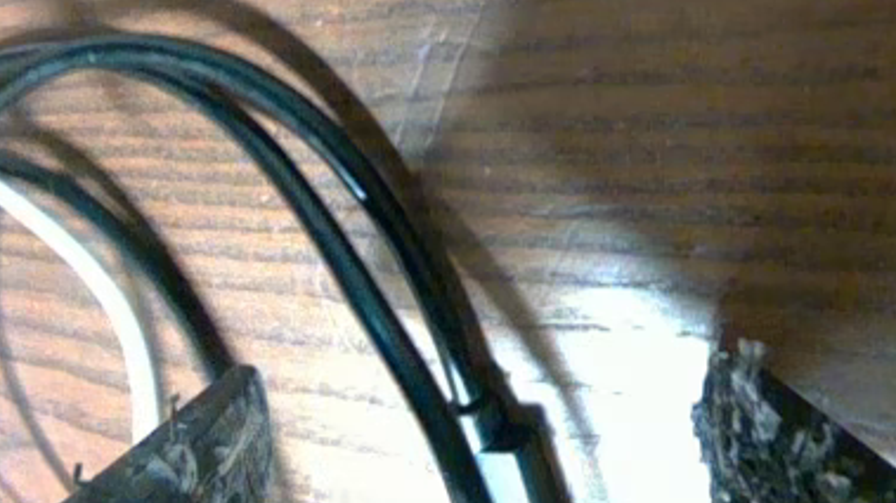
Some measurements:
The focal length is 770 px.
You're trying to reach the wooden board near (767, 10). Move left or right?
For the wooden board, it's right.
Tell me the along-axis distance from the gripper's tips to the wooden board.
That'd be 0.3 in.
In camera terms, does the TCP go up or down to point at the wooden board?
Go up.
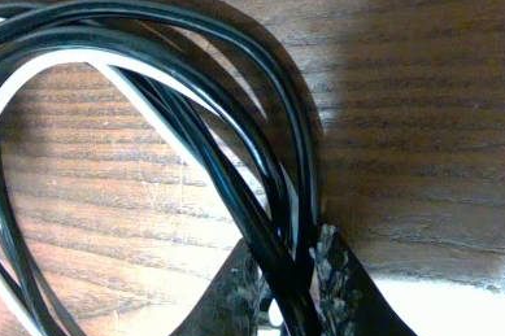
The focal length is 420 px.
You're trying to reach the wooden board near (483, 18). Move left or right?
For the wooden board, it's right.
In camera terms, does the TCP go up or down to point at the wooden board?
Go up.
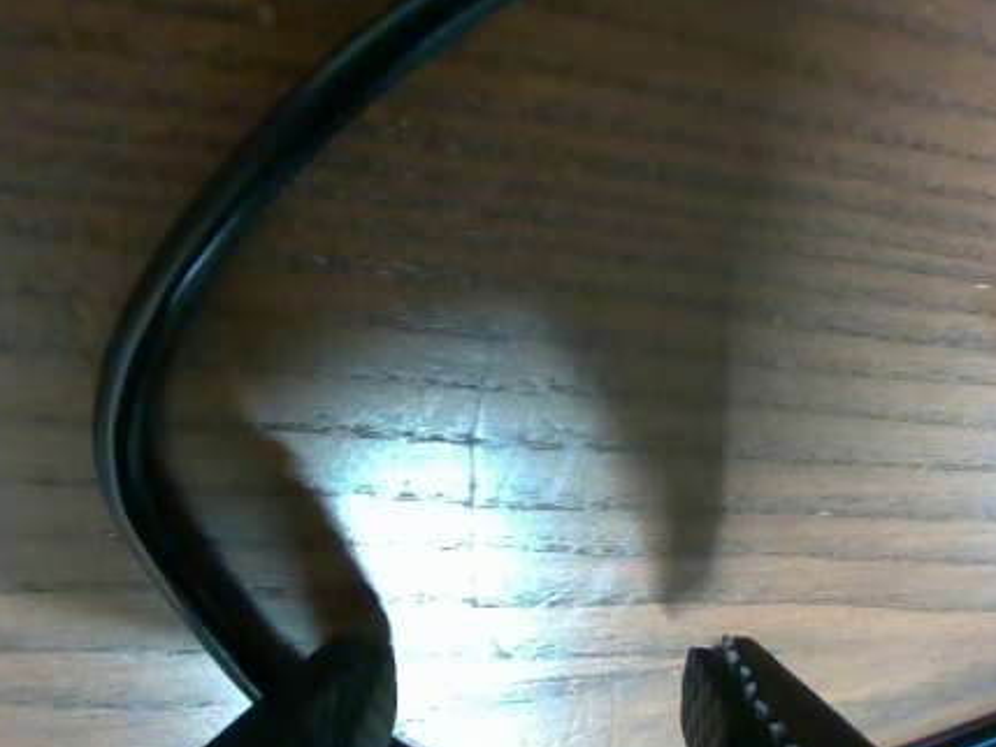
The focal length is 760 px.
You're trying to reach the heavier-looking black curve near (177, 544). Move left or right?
For the heavier-looking black curve near (177, 544), it's left.
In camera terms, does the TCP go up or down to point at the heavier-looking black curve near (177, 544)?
Go up.
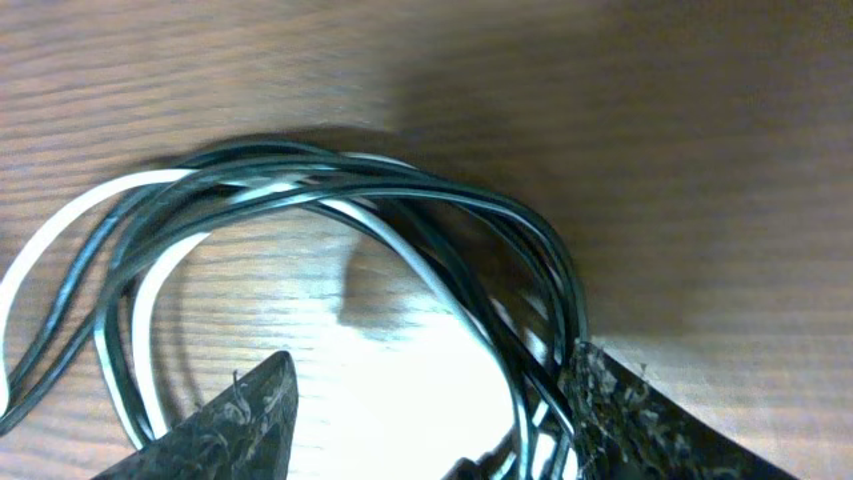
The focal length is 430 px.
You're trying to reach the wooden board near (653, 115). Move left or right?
For the wooden board, it's right.
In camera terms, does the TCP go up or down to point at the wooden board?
Go up.
